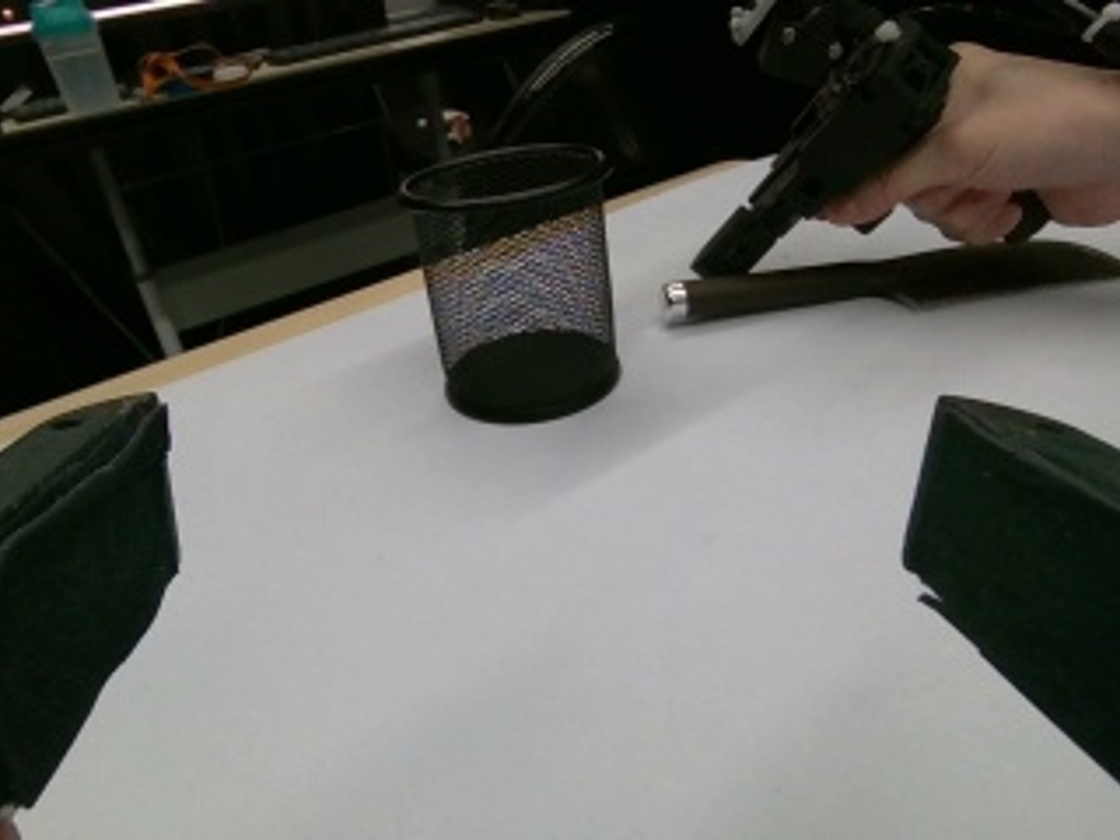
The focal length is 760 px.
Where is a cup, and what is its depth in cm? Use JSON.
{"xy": [505, 204], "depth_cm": 28.0}
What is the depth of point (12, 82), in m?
1.380
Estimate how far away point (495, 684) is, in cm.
20.7
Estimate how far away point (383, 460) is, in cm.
31.9
